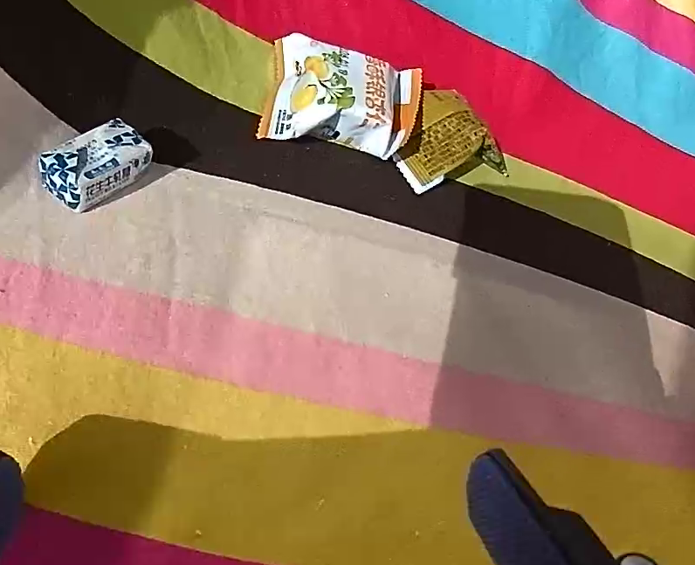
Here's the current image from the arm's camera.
For the surface at <190, 179> and the surface at <158, 290>, how much farther from the camera is the first?
0.036 metres

If you stretched a string from the surface at <642, 245> straight to the surface at <190, 179>, how long would it be?
0.244 metres

is the surface at <677, 394> more distant from the lens than the surface at <642, 245>
no

what depth is the surface at <340, 564> at
0.117 metres

